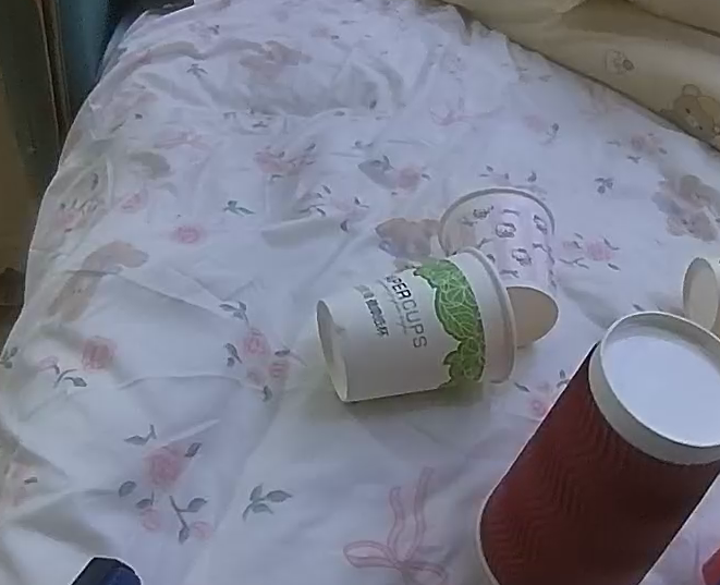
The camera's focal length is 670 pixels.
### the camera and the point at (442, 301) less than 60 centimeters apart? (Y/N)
Y

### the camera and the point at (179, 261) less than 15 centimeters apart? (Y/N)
N

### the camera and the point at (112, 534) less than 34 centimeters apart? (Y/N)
Y

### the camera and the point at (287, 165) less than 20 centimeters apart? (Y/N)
N

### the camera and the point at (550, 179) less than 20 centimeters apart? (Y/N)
N

